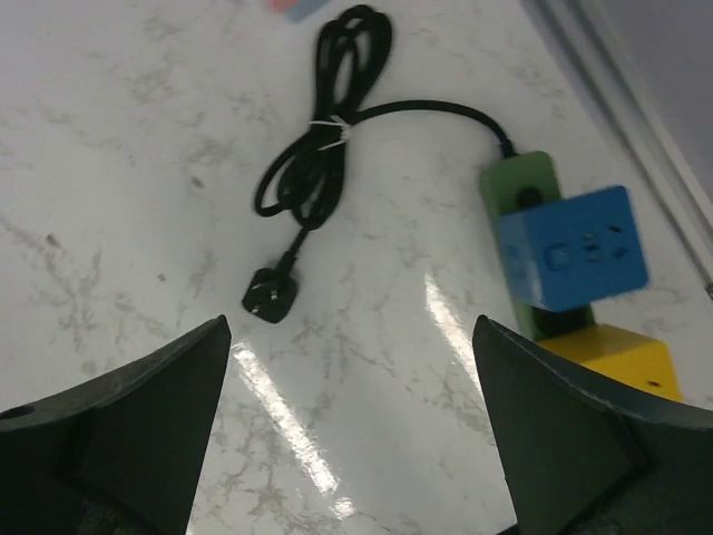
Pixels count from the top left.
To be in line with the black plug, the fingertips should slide 58 mm left.
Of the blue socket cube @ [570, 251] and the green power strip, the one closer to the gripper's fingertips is the blue socket cube.
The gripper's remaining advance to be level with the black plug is 113 mm.
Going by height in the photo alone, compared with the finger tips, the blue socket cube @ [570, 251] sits higher.
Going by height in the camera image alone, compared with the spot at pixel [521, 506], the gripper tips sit higher.
